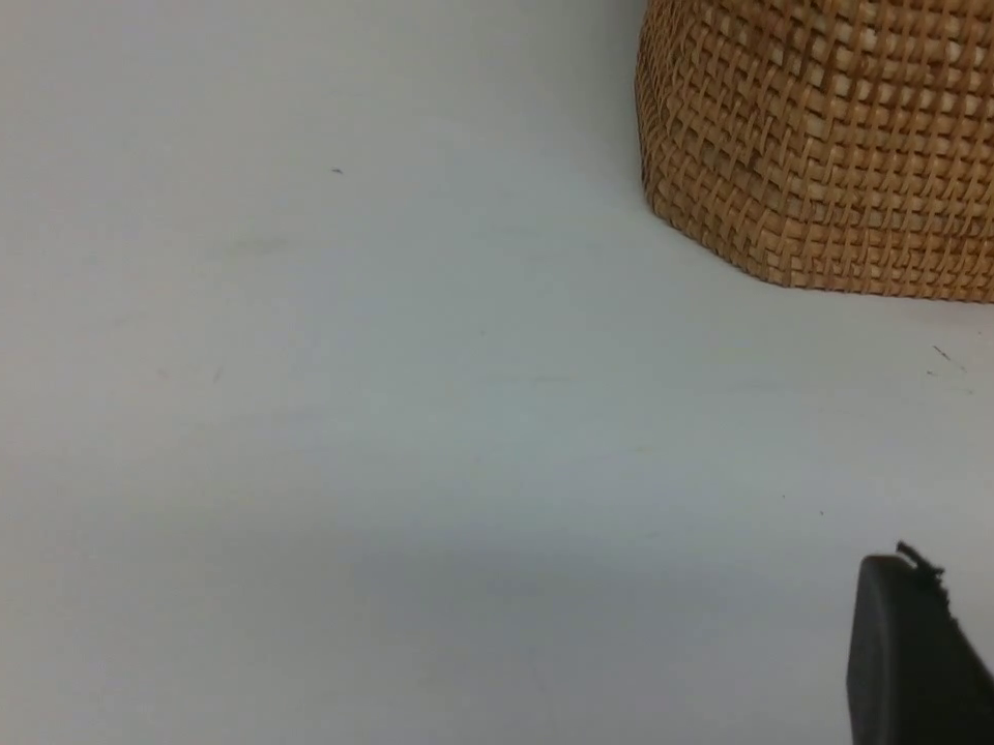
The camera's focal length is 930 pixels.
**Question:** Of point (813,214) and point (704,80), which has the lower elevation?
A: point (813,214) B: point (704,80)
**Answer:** A: point (813,214)

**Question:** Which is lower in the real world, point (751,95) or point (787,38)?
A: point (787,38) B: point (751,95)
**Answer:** B: point (751,95)

